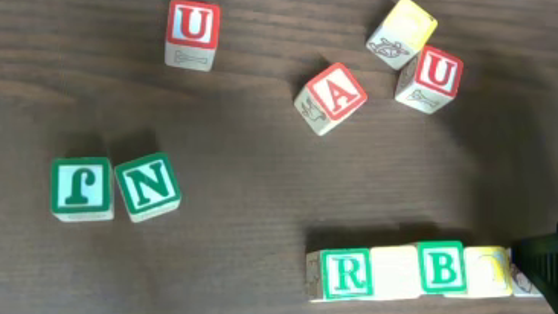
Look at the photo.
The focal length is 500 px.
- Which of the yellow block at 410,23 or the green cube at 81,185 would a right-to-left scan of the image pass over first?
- The yellow block
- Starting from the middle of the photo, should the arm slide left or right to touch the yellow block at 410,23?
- Right
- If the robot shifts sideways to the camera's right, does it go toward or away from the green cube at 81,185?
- Away from
